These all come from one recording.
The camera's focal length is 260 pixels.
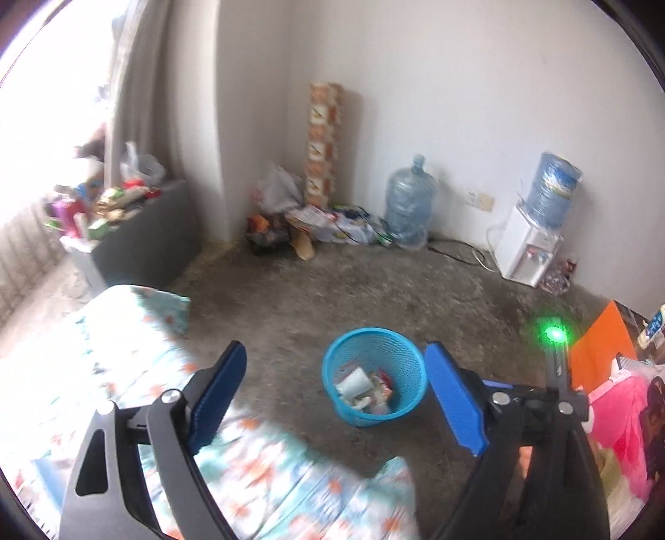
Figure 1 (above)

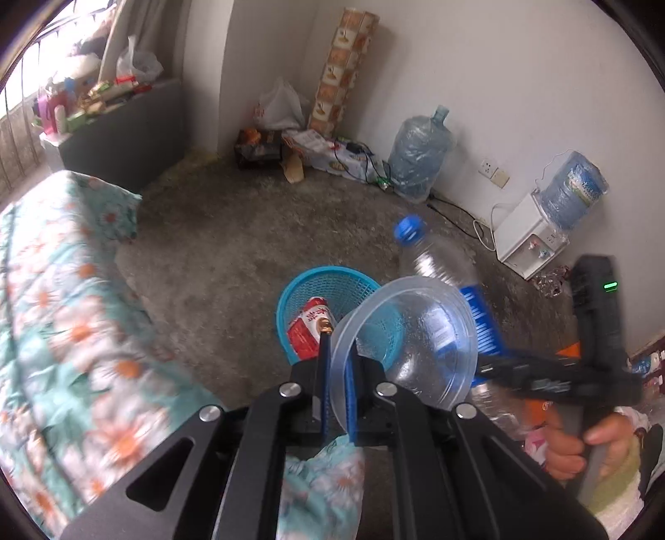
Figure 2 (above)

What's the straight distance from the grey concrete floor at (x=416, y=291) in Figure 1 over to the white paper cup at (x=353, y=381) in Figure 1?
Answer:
I'd say 61.1 centimetres.
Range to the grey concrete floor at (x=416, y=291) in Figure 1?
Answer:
Looks like 111.4 centimetres.
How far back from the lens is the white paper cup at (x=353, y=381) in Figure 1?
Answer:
The depth is 64.1 centimetres.
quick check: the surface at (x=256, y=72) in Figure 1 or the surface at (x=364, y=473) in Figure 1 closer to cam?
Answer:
It's the surface at (x=364, y=473) in Figure 1.
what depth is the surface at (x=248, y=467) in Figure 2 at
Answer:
4.5 centimetres.
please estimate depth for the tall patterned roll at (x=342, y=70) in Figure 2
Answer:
About 86.6 centimetres from the camera.
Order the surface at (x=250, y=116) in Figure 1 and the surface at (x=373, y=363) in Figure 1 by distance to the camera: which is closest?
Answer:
It looks like the surface at (x=373, y=363) in Figure 1 is nearer.
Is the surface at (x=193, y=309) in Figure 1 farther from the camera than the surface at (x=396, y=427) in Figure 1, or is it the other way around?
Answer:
The surface at (x=193, y=309) in Figure 1 is the more distant one.
